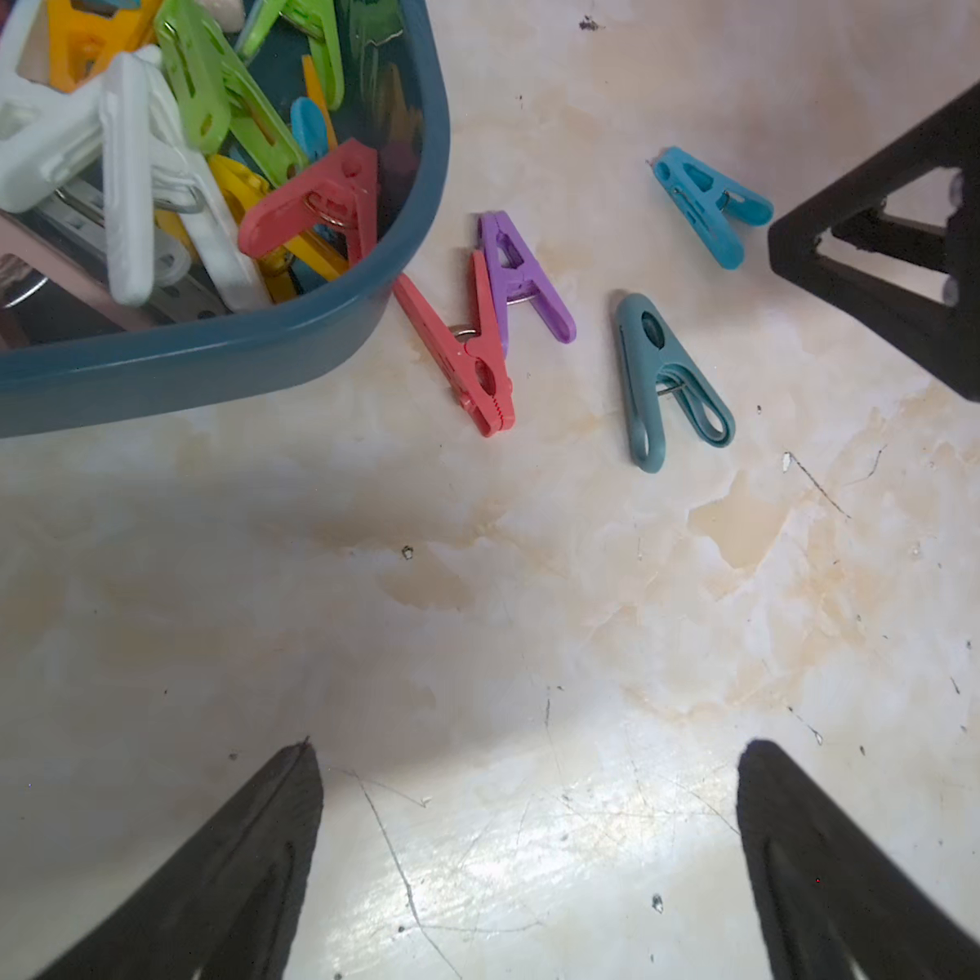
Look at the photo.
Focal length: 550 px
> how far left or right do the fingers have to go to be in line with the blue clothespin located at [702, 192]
Right: 0.072 m
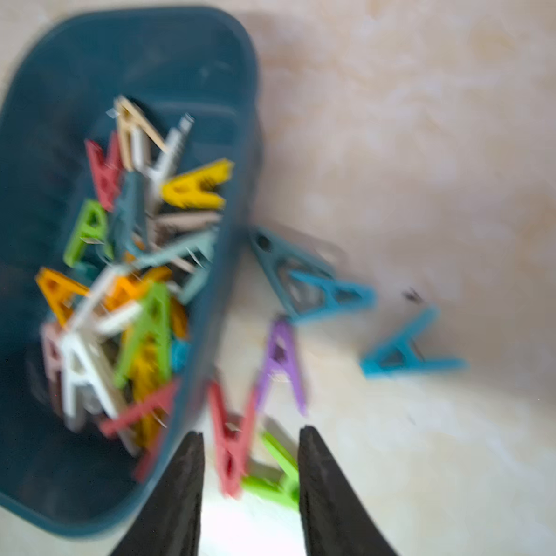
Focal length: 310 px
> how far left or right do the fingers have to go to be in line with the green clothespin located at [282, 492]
Right: 0.014 m
